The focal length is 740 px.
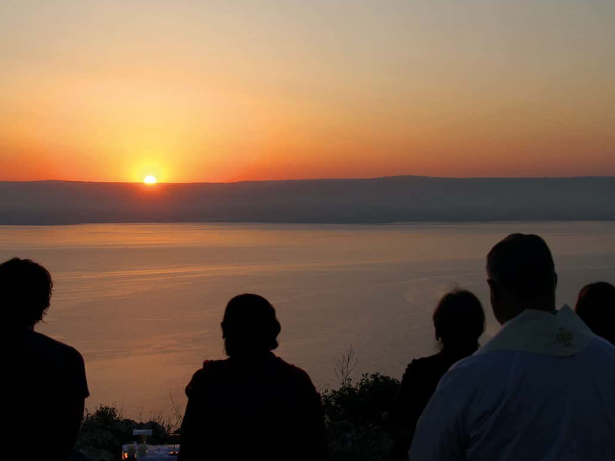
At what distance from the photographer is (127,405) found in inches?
486

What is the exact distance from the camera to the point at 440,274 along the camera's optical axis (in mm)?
32570

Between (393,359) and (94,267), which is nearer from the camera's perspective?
(393,359)

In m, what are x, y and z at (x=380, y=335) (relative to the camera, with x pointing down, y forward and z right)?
(2.69, 18.91, 1.86)

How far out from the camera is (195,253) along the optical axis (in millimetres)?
48214

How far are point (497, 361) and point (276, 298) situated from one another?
23464 mm

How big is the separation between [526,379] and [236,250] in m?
48.1

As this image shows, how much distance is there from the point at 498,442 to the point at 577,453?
0.59 ft

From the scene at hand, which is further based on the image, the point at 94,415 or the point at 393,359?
the point at 393,359

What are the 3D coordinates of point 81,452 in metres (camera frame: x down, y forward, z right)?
(0.82, 2.71, -0.83)

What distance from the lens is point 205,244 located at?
57455 mm

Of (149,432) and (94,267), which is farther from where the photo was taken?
(94,267)

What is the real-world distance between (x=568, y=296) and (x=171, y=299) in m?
13.2

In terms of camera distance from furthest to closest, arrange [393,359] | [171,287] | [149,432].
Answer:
[171,287] → [393,359] → [149,432]

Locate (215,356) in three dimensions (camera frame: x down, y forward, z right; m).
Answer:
(2.76, 16.16, -2.02)

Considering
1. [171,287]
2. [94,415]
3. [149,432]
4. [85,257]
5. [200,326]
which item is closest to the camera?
[149,432]

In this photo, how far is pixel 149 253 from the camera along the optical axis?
47.2 m

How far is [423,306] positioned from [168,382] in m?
12.0

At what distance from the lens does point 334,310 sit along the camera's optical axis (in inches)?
904

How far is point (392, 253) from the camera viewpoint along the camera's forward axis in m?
46.0

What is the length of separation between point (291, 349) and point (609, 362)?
50.6ft

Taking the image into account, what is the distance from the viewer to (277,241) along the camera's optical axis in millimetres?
60894

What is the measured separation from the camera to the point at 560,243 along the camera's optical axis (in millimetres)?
52762
